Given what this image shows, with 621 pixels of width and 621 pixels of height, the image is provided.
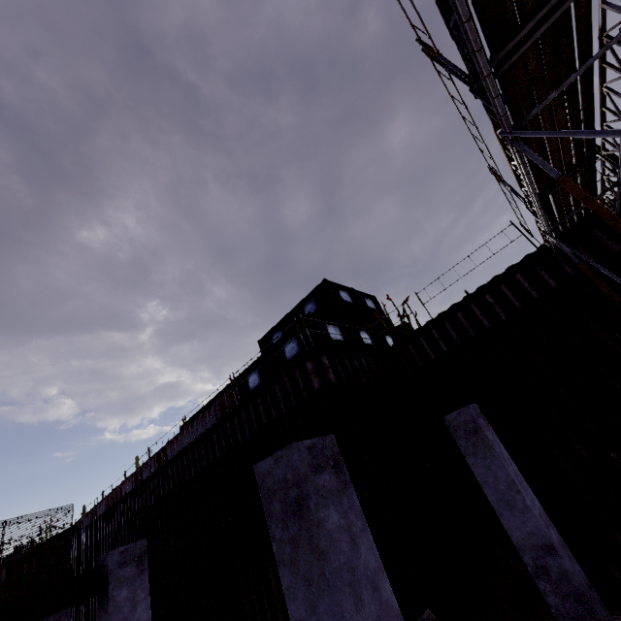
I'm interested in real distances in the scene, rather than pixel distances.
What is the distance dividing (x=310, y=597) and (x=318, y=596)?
100mm

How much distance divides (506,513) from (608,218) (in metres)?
5.25

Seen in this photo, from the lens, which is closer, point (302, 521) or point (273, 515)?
point (302, 521)

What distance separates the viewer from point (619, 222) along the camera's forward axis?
3.33 metres

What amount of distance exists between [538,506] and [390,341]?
1140cm

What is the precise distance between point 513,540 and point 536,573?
0.49 metres

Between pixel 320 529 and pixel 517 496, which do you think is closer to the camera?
pixel 320 529

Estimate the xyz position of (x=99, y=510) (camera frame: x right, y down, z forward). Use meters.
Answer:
(-17.61, 16.72, 25.91)

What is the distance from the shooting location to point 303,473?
8.82ft

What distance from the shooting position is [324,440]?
3092 millimetres

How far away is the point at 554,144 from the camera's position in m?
5.64

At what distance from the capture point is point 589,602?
4.82 meters

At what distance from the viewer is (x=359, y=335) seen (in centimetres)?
1487

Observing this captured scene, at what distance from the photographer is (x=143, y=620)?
5055 mm

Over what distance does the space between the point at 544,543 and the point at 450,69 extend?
7.72 meters

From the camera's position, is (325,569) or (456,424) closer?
(325,569)

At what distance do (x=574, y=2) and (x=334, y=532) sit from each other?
6.32 metres

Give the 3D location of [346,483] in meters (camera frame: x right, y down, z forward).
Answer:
(0.35, 1.64, 2.95)

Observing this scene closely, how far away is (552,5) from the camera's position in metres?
3.56

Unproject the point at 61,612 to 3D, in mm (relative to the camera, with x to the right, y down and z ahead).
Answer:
(-6196, 7525, 7730)

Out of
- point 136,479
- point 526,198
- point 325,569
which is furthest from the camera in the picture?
point 136,479

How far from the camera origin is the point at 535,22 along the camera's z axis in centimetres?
366

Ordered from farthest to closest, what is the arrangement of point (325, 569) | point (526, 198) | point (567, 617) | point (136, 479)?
point (136, 479), point (526, 198), point (567, 617), point (325, 569)
